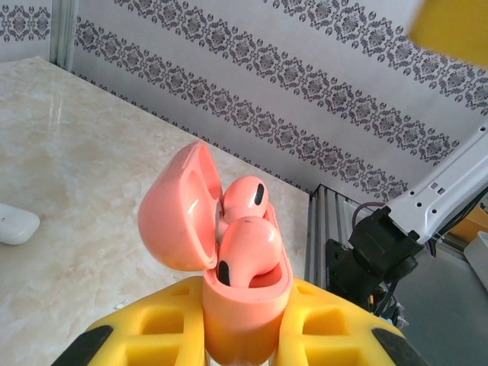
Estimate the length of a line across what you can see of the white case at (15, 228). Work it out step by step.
Real span ~ 4.1 cm
Edges: (11, 244), (21, 209)
Span in pixels = sqrt((21 - 11)**2 + (244 - 209)**2) = 36 px
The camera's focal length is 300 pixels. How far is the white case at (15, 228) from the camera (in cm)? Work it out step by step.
Distance = focal length * real span / span in pixels = 300 * 4.1 / 36 = 34.2 cm
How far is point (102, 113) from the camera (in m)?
0.611
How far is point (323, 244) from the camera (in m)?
0.564
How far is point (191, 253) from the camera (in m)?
0.061
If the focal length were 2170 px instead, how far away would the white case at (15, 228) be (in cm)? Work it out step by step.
Distance = focal length * real span / span in pixels = 2170 * 4.1 / 36 = 247.1 cm
